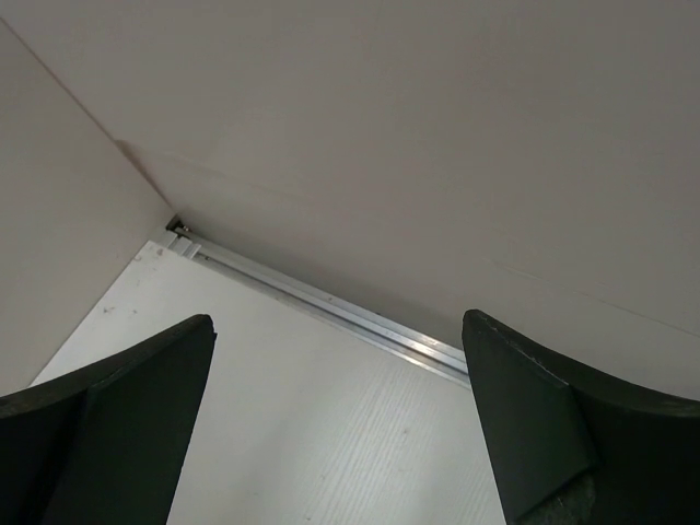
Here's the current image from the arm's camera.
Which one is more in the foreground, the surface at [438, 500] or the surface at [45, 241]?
That's the surface at [438, 500].
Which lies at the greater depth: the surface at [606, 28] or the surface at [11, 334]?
My answer is the surface at [11, 334].
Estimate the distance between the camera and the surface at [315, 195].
I'd estimate 40.0 centimetres.
